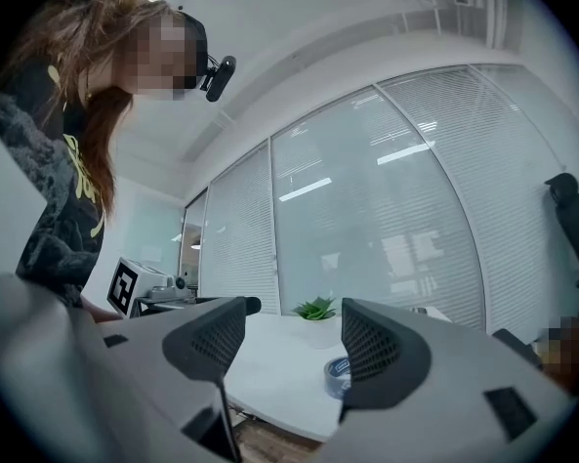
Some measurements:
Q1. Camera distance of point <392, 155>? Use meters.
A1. 0.687

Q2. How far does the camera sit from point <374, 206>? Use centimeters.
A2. 70.7

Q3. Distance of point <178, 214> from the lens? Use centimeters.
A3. 223.6

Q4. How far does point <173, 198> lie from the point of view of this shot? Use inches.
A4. 87.4

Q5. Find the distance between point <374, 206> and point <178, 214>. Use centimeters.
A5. 286.5

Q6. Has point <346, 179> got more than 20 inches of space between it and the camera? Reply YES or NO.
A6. YES.

